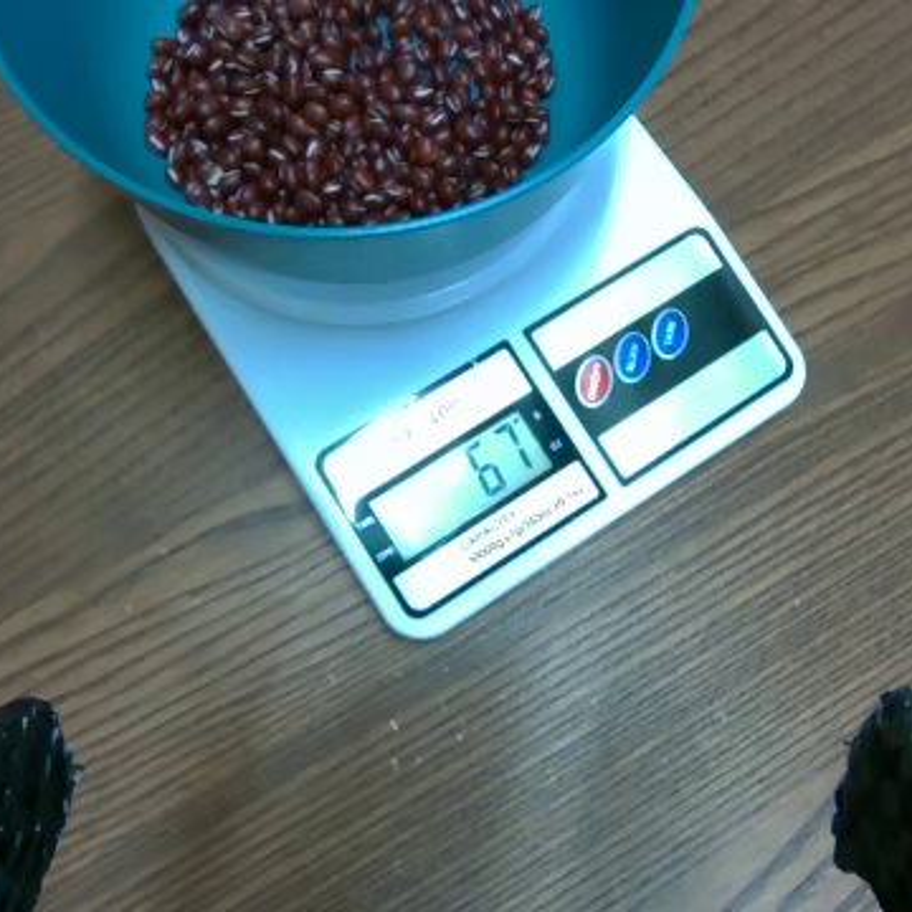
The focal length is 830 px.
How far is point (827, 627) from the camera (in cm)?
25.1
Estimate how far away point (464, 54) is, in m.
0.23
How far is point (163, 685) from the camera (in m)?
0.24
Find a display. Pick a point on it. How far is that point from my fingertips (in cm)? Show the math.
Where the fingertips would meet: at (464, 749), depth ~ 9.5 cm
Display: at (495, 464), depth ~ 24.1 cm
Ahead = object depth - fingertip depth = 24.1 - 9.5 = 14.6 cm
Right of the fingertips ~ 0.8 cm
Down from the fingertips ~ -3.2 cm
Straight-line distance = sqrt(ahead**2 + right**2 + down**2) = sqrt(14.6**2 + 0.8**2 + (-3.2)**2) = 15.0 cm
